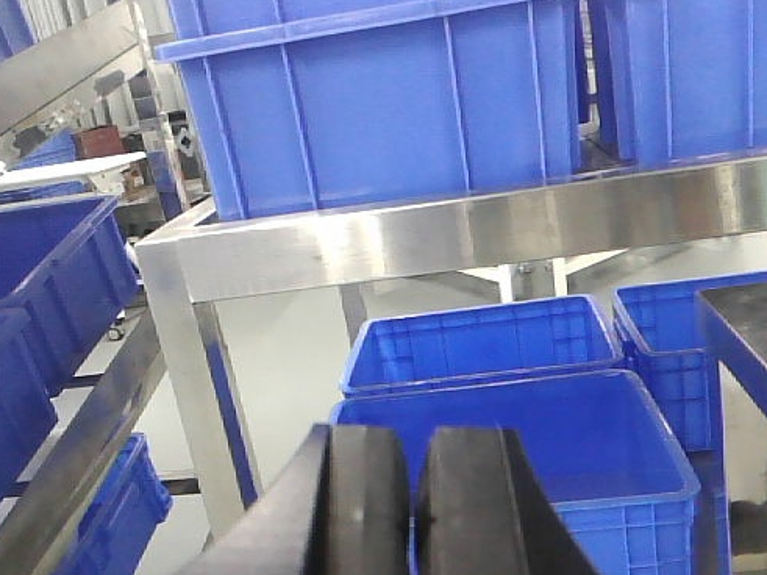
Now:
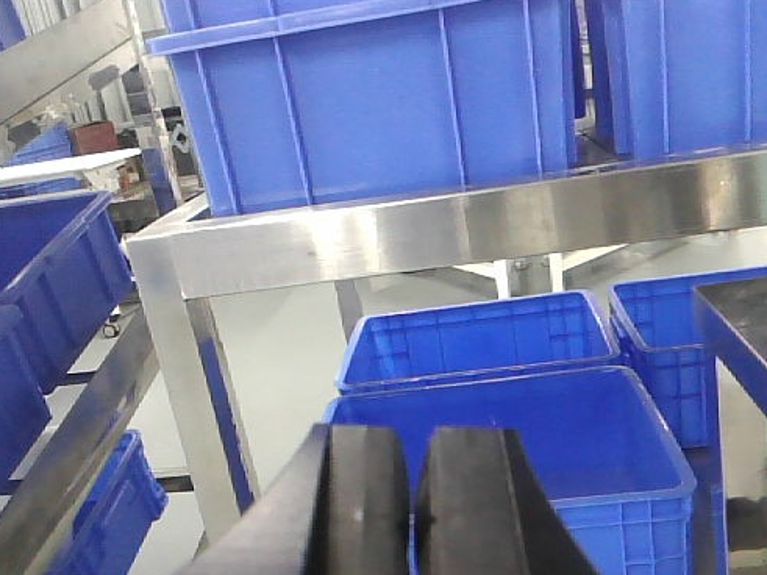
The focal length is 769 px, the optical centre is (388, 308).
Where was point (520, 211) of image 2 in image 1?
[524, 216]
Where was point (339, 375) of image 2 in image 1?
[344, 378]
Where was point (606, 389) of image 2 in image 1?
[609, 393]
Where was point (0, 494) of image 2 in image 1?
[8, 496]
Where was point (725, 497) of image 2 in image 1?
[728, 500]
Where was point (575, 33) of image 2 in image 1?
[579, 39]
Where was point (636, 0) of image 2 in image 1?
[640, 6]
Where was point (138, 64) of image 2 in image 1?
[144, 69]
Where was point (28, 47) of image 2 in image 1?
[36, 53]
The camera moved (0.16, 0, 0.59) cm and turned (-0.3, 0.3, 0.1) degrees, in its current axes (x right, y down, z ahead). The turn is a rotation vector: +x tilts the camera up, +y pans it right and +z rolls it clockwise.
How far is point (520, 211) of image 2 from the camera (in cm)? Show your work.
Match in image 1: (524, 216)
Lens distortion: small
Corrected for the turn = (524, 216) rotated by (0.3, -0.3, -0.1) degrees = (520, 212)
Disparity in y = 212 − 211 = 1 px, too small to triangulate
Depth ≈ 60.5 cm
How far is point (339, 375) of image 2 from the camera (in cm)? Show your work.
Match in image 1: (344, 378)
Lens distortion: small
Corrected for the turn = (344, 378) rotated by (0.3, -0.3, -0.1) degrees = (340, 374)
Disparity in x = 340 − 339 = 1 px, too small to triangulate
Depth ≈ 116.0 cm
